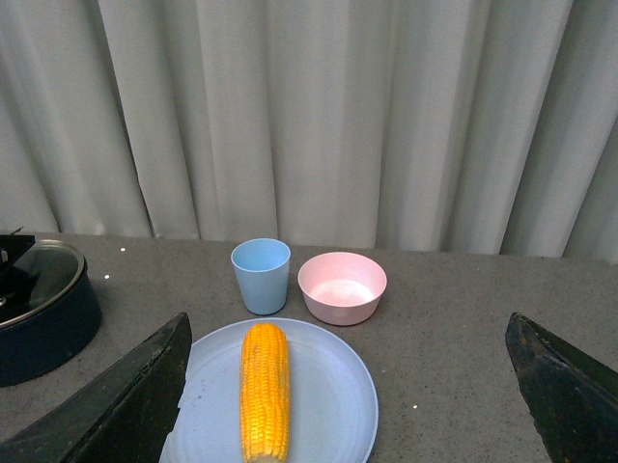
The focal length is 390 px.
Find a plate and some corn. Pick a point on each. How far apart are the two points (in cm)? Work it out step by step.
Plate: pixel (333, 402), depth ≈ 39.9 cm
Corn: pixel (265, 362), depth ≈ 39.3 cm
Offset across the image ≈ 8.4 cm
Depth offset = 39.9 − 39.3 = 0.6 cm
Total distance = √(offset across the image² + depth offset²) = √(8.4² + 0.6²) = 8.4 cm
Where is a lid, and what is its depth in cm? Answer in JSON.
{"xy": [50, 269], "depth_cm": 50.5}
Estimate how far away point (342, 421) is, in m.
0.382
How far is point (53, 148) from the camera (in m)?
0.627
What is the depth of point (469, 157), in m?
0.617
